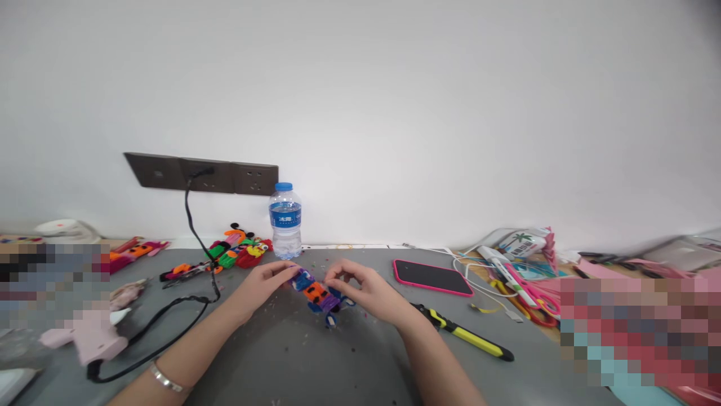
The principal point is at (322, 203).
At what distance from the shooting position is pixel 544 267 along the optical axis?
48.5 centimetres

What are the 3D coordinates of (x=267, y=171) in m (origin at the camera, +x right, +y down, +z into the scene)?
(-0.101, -0.078, 0.324)

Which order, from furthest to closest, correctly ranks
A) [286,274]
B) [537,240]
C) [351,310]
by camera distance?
[537,240] > [351,310] > [286,274]

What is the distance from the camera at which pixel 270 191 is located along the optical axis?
0.354 m

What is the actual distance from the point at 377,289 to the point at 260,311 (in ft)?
0.657

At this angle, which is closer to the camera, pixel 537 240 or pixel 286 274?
pixel 286 274

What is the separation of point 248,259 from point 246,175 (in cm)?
22.4

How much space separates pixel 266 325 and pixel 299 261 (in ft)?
0.508

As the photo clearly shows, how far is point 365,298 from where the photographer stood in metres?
0.232

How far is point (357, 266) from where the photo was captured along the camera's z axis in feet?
0.853

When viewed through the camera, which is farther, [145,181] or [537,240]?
[537,240]

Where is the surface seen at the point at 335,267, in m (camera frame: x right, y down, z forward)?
(0.020, 0.129, 0.268)

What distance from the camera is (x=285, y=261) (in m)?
0.291

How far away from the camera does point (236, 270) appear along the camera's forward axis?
14.18 inches

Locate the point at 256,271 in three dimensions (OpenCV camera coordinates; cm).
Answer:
(-10.1, 13.8, 27.0)

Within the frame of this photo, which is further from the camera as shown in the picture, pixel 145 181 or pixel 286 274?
pixel 145 181

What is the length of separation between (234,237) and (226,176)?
19.5 cm

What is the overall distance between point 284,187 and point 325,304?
0.249m

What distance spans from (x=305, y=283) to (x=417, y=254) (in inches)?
13.71

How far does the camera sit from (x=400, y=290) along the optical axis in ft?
1.147

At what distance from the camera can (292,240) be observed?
0.379 m

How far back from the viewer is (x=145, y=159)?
0.299m

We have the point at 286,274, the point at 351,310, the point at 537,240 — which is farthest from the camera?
the point at 537,240
